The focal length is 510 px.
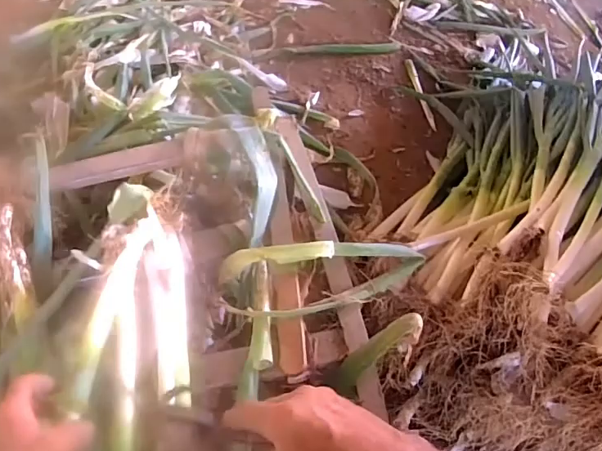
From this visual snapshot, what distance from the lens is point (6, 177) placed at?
640 millimetres

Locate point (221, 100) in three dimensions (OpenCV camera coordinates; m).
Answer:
(-0.152, -0.262, 1.028)

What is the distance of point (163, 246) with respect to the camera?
59.1 centimetres

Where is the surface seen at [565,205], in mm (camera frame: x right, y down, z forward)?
(430, -49, 727)

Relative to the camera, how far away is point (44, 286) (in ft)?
1.88

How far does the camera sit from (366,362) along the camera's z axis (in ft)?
1.87

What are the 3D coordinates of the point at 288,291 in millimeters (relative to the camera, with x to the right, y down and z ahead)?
(-15, 79, 612)

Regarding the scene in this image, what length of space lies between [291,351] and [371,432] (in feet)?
0.88

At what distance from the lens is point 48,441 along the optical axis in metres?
0.32

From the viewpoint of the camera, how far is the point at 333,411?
12.64 inches

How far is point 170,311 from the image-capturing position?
554 mm

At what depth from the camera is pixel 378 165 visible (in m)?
1.09

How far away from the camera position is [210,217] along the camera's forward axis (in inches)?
34.81
